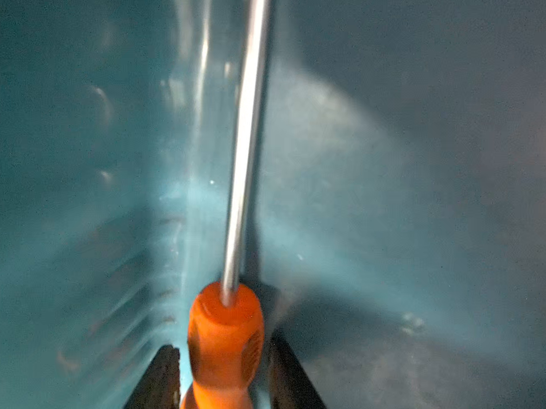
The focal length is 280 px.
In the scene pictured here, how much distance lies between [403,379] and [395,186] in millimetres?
56

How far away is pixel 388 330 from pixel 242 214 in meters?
0.051

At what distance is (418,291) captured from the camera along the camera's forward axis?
0.258 ft

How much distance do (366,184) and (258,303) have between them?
4.5 centimetres

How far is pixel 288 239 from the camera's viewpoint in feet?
0.264

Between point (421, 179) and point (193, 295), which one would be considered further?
point (193, 295)

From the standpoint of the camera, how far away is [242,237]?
0.081 m

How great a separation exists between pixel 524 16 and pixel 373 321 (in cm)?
6.7

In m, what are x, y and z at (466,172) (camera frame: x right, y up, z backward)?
(0.037, 0.006, -0.063)

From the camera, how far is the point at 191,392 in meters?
0.095

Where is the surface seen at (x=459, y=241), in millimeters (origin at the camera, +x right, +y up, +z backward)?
(40, -8, -71)

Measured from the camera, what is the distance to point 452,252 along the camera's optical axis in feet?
0.238

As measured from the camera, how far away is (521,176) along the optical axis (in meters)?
0.061

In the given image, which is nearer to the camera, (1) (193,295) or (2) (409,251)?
(2) (409,251)

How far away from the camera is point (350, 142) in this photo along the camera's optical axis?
0.066m

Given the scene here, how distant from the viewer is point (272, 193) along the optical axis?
0.249 feet

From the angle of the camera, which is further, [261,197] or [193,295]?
[193,295]
